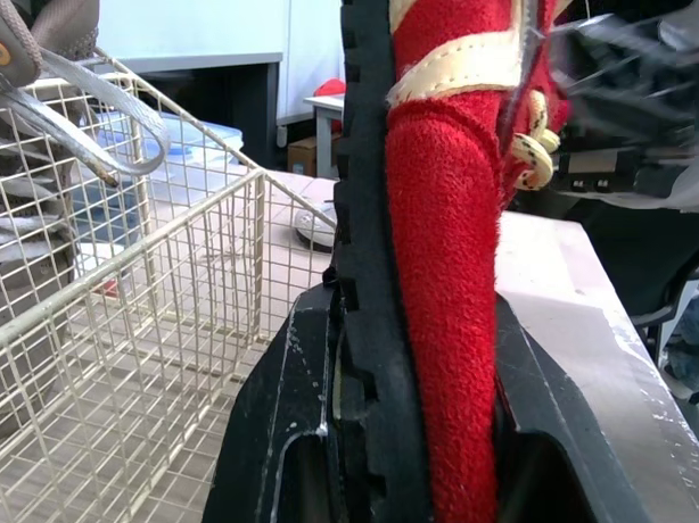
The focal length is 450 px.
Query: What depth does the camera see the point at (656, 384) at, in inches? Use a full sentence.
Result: The point at (656, 384) is at a depth of 13.2 inches.
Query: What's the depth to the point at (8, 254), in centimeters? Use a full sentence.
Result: From the lens, the point at (8, 254) is about 17.9 centimeters away.
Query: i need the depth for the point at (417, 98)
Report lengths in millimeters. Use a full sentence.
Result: The camera sees the point at (417, 98) at a depth of 67 millimeters.
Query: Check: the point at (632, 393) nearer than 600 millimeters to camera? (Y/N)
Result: Y
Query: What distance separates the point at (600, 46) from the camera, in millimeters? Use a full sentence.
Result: The range from the camera to the point at (600, 46) is 124 millimeters.
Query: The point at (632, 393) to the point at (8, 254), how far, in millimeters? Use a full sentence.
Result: From the point at (632, 393) to the point at (8, 254) it is 390 millimeters.
